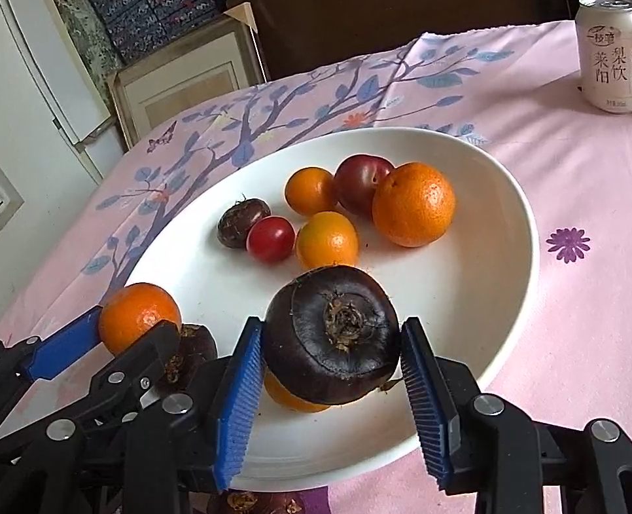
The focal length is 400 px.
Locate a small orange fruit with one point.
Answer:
(288,399)

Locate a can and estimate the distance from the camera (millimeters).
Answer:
[612,53], 208 millimeters

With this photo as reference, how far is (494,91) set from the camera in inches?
12.66

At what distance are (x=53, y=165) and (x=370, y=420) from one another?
1.418m

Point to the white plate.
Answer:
(489, 276)

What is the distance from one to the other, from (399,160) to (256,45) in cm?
95.3

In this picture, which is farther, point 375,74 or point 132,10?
point 132,10

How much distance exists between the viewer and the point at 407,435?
0.128m

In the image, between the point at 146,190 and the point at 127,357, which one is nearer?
the point at 127,357

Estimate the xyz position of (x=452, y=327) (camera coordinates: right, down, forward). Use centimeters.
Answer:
(6.3, 3.4, 17.9)

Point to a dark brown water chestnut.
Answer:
(332, 332)

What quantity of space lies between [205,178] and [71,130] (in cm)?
116.4

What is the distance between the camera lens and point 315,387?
10.4 cm

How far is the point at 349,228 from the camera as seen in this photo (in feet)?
0.725

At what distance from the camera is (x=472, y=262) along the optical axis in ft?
0.647

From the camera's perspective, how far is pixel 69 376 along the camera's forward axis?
0.891 ft

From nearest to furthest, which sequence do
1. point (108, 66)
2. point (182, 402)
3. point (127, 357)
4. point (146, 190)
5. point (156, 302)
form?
1. point (182, 402)
2. point (127, 357)
3. point (156, 302)
4. point (146, 190)
5. point (108, 66)

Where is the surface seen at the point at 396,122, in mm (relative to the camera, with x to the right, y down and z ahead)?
(73, -121, 344)

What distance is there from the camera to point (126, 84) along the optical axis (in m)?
1.234

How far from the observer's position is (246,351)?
102 mm

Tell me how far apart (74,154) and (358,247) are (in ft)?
4.571
